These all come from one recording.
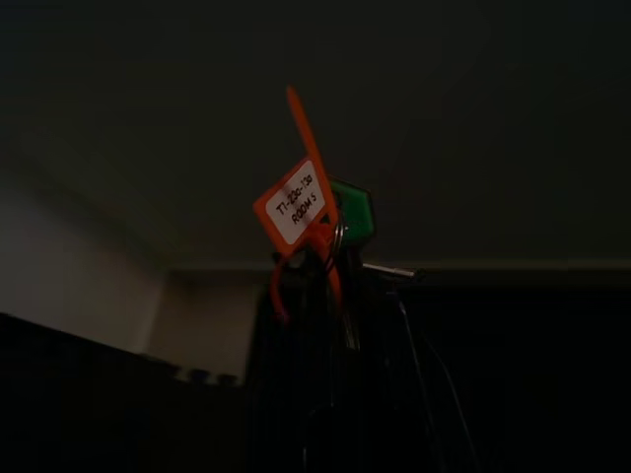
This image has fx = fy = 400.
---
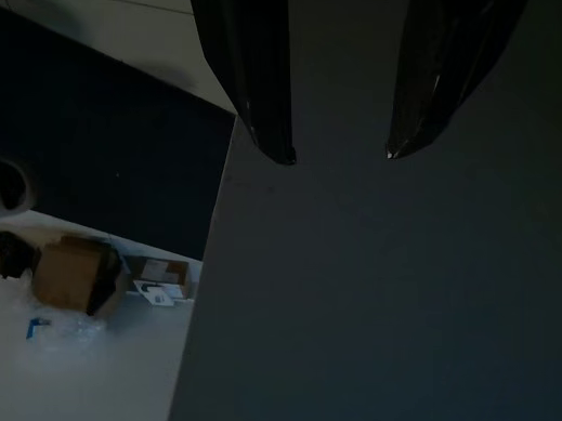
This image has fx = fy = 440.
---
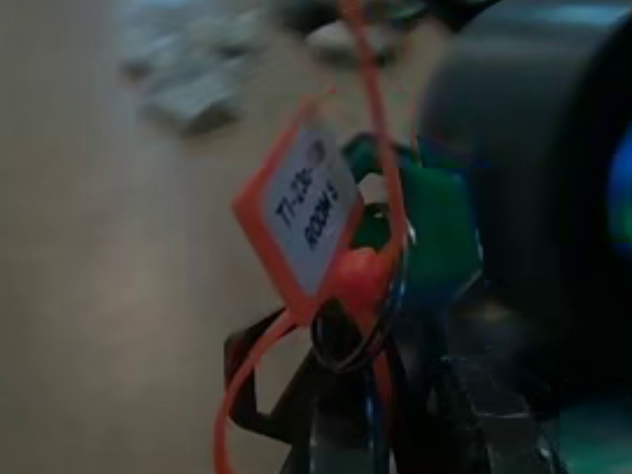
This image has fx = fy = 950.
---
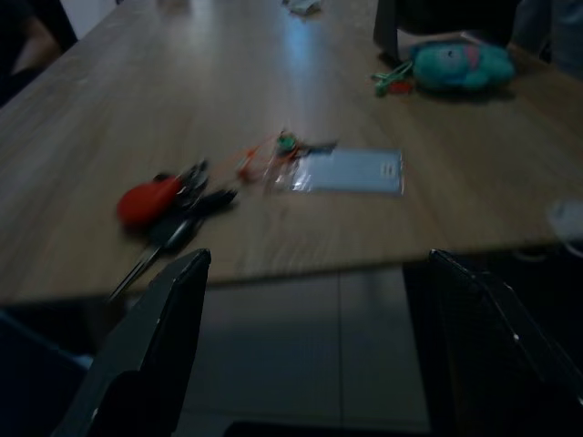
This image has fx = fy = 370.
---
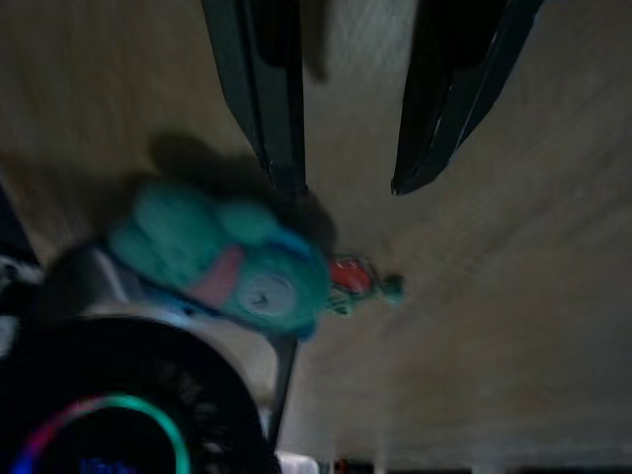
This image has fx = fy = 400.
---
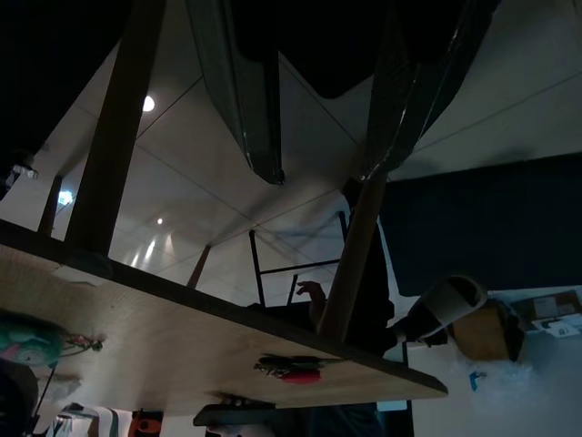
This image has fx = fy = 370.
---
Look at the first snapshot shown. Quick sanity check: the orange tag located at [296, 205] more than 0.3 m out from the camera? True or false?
False.
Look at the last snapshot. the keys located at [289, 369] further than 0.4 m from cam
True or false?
True.
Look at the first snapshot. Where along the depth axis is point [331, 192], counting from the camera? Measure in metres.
0.112
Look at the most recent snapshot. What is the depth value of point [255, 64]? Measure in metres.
0.066
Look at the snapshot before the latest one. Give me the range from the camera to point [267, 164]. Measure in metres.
0.090
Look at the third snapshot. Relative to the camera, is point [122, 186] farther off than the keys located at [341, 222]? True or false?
True.
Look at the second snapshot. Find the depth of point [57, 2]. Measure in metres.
0.866
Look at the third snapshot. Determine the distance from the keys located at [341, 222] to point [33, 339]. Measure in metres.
0.332
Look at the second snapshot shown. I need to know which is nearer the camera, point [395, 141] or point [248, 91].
point [248, 91]
